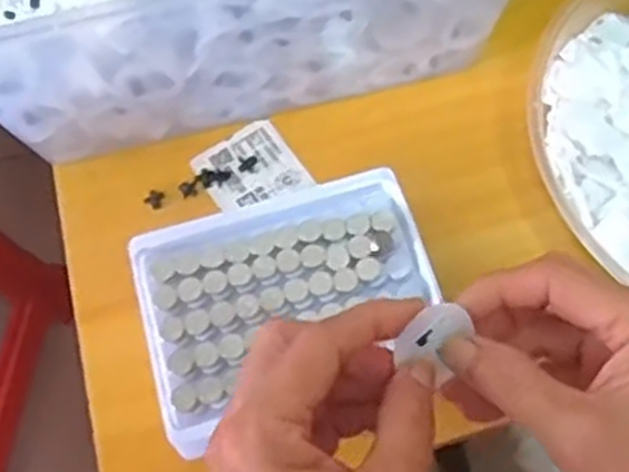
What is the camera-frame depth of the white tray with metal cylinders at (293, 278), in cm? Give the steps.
Edges: (148, 354), (433, 271)
Real span across the view ≈ 13.7 cm
Span in pixels = √((433 − 148)² + (354 − 271)²) = 297 px
Focal length ≈ 890 px
Depth = focal length × real span / span in pixels = 890 × 13.7 / 297 = 41.1 cm
